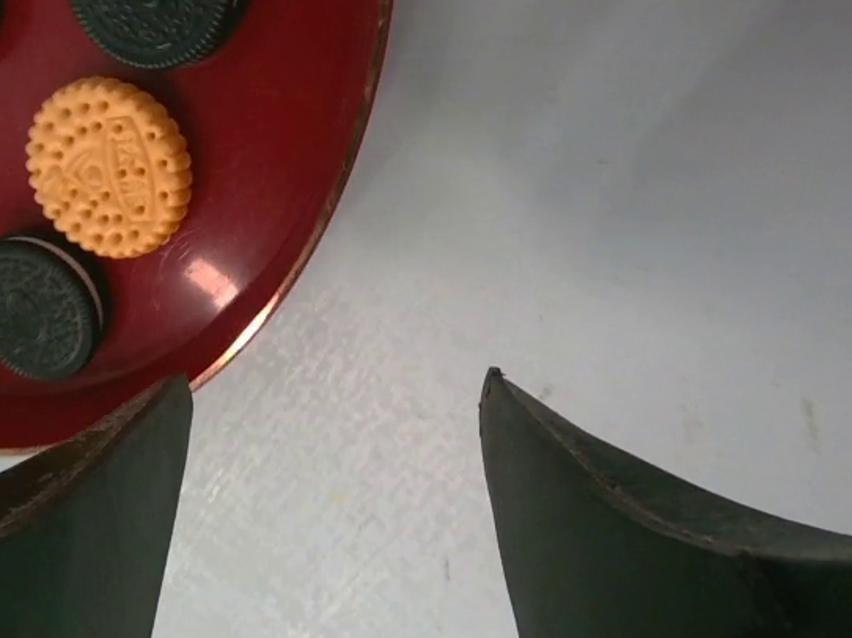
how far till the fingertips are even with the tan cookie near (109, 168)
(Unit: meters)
0.062 m
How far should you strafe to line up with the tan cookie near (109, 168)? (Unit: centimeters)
left 6.0 cm
